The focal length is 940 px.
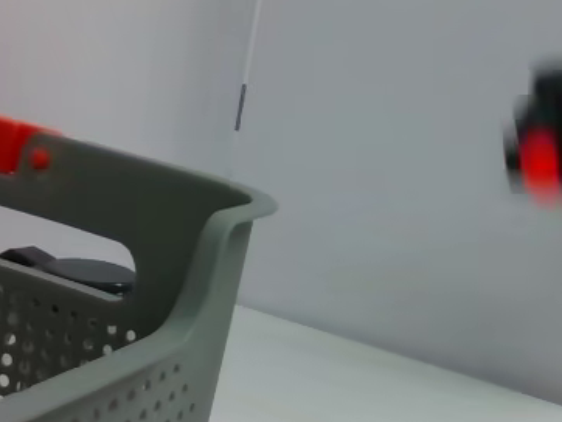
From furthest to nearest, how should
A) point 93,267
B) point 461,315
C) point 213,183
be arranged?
1. point 461,315
2. point 93,267
3. point 213,183

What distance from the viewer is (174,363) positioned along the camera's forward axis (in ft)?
1.02

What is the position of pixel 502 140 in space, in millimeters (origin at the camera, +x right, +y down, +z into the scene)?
(189, -60, 810)

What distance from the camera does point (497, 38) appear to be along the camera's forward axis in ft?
2.63

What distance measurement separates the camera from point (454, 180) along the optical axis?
82.6 cm

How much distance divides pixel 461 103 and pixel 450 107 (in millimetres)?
10

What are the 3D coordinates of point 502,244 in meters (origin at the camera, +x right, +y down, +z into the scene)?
(0.193, 0.029, 0.818)

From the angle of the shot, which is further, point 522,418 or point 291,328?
point 291,328

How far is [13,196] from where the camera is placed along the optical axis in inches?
16.60

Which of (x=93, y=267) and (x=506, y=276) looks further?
(x=506, y=276)

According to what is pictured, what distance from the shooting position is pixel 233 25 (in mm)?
834

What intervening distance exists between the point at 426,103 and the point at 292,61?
0.418ft

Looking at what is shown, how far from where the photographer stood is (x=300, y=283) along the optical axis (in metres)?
0.88

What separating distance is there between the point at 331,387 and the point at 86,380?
1.632 feet

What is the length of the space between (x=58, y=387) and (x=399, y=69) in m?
0.64

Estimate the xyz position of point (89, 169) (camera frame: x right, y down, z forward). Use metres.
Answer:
(-0.081, -0.017, 0.406)

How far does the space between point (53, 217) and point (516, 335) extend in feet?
1.71

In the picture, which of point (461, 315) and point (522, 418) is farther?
point (461, 315)

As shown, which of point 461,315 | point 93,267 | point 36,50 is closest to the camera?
point 93,267

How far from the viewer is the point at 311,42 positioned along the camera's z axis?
2.806ft

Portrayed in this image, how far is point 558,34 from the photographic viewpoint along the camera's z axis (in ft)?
2.58

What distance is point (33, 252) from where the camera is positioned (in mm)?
497
